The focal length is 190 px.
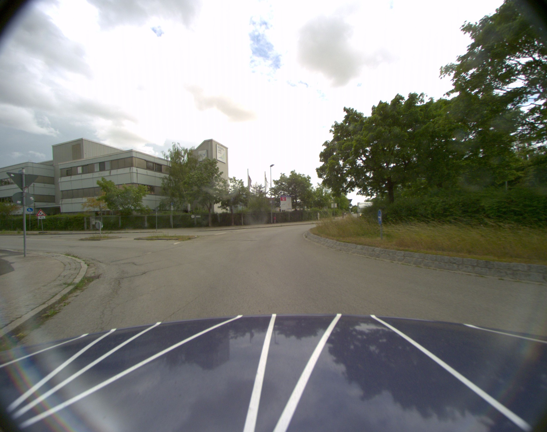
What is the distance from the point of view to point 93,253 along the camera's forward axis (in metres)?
9.75

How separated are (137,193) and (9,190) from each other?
50.6m

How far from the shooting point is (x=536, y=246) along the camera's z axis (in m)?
4.13

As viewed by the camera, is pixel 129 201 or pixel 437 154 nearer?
pixel 437 154

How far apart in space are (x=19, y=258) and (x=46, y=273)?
5.25m

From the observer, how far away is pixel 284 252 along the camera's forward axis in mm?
7923

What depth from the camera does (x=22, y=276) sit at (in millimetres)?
5566

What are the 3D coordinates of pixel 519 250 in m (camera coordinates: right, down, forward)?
(5.29, 0.70, 4.15)

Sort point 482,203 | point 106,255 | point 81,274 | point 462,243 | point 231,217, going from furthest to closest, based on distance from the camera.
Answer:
point 231,217
point 106,255
point 482,203
point 81,274
point 462,243

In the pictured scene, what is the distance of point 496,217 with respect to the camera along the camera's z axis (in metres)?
6.71

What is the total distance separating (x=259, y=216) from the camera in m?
27.4

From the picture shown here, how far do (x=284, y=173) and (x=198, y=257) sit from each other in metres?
29.2

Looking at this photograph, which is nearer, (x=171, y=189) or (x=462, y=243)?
(x=462, y=243)

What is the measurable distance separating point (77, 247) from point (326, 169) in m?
16.1

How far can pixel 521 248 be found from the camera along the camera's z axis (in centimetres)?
428

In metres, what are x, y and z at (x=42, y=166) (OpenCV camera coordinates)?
(-52.99, -11.78, 43.84)

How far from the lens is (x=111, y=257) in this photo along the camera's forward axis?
8.43 metres

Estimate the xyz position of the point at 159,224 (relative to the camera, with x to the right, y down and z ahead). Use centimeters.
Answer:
(-1449, 87, 2426)

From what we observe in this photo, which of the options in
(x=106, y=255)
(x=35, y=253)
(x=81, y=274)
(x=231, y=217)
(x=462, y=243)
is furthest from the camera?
(x=231, y=217)

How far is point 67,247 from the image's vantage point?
11743 mm

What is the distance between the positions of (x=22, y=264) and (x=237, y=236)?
10.0 metres

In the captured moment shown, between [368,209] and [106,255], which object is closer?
[106,255]

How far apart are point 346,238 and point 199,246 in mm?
7612
